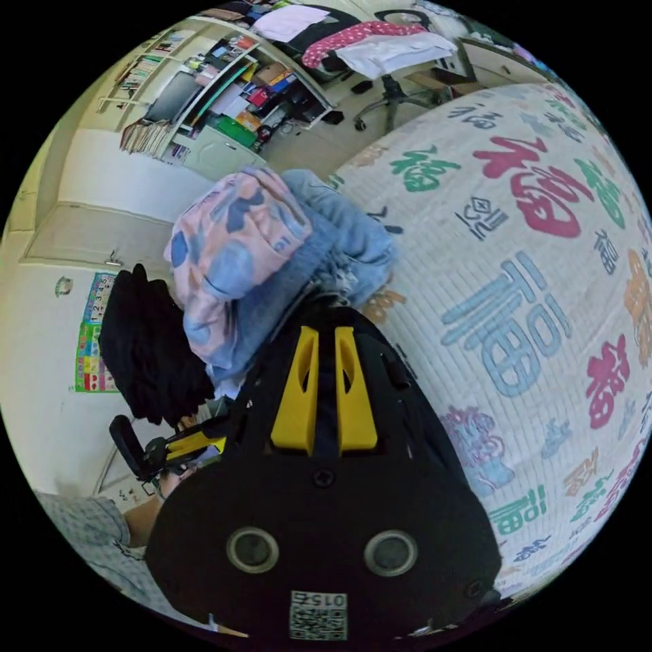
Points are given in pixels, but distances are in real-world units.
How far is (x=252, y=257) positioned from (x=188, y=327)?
10.0 centimetres

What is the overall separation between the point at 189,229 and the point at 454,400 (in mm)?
409

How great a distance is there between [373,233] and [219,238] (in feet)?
0.53

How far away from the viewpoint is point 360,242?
0.20 meters

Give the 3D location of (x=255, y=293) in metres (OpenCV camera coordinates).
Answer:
(-0.079, -0.039, 0.196)

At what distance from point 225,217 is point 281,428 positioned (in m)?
0.18

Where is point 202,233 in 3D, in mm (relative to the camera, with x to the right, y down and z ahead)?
(-153, -115, 183)

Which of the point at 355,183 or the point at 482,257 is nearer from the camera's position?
the point at 482,257

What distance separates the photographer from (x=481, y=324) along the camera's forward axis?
181 millimetres

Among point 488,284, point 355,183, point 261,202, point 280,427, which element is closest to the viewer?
point 280,427

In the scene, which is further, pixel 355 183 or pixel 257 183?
pixel 355 183

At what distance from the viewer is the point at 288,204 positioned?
0.443 feet

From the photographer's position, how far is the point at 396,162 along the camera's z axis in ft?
0.78

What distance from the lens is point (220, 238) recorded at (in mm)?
140

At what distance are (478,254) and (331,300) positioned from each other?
0.637ft

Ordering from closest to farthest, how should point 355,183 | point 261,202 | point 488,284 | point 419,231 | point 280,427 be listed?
1. point 280,427
2. point 261,202
3. point 488,284
4. point 419,231
5. point 355,183

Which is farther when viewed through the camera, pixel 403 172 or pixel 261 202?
pixel 403 172

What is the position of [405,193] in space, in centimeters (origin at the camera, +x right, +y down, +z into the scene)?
(11.7, -20.5, 23.2)

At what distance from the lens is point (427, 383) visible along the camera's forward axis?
21.1cm

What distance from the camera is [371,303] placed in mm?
255

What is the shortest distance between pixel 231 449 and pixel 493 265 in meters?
0.29

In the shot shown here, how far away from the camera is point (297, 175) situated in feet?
0.82

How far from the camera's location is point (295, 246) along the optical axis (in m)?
0.14
